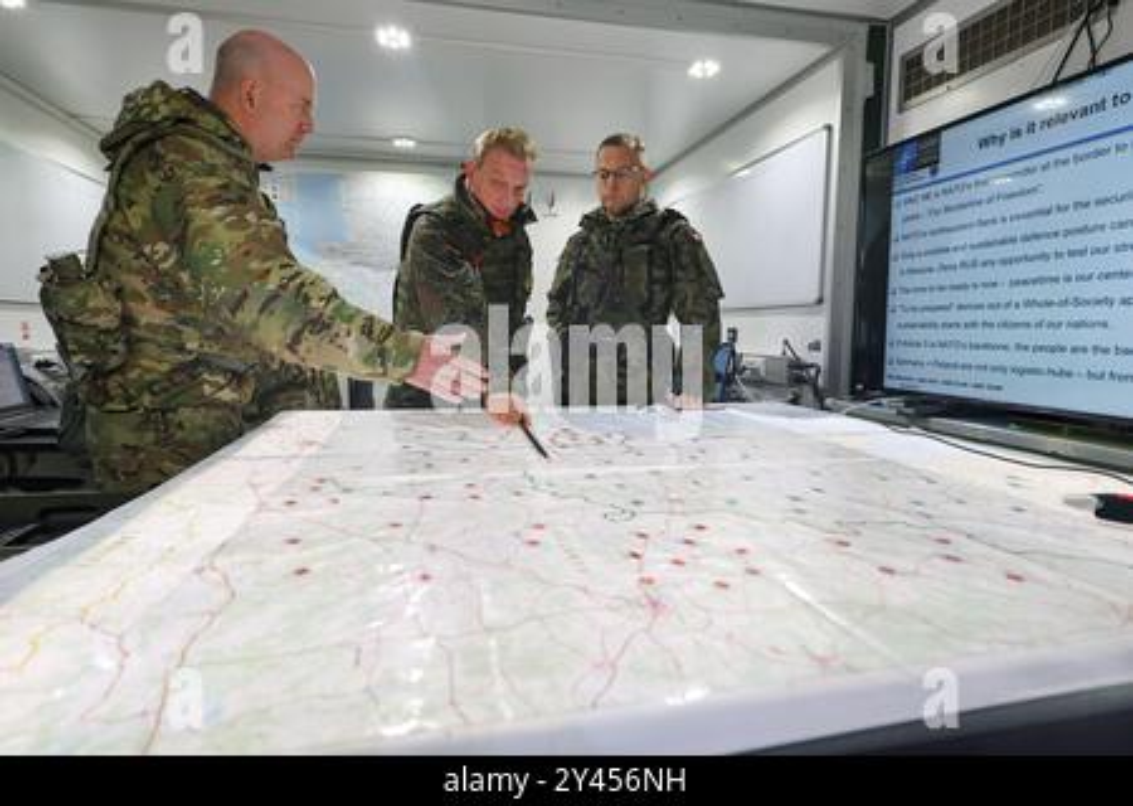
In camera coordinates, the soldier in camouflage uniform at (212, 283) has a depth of 1.33 metres.
